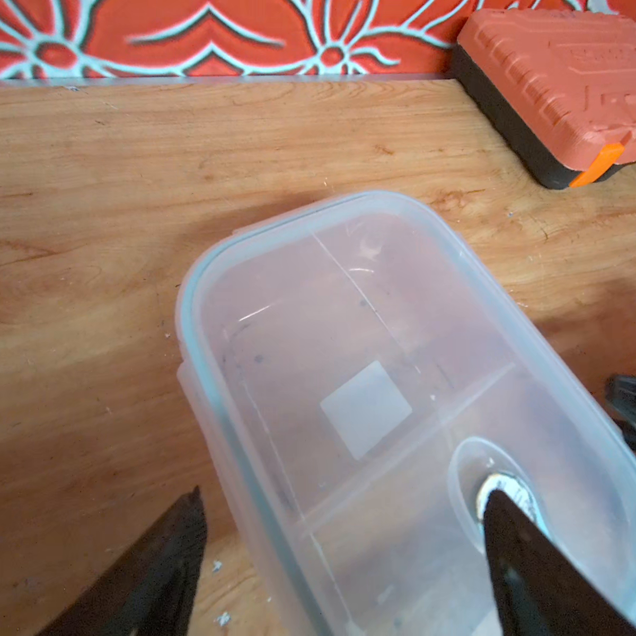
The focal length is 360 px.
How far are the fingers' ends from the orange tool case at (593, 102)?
15.0 inches.
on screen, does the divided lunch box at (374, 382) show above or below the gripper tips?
Above.
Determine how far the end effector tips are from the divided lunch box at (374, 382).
4.5 inches.
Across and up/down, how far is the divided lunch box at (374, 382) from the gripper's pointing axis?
Right: 0.8 inches; down: 1.7 inches.
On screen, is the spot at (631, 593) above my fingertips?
No.
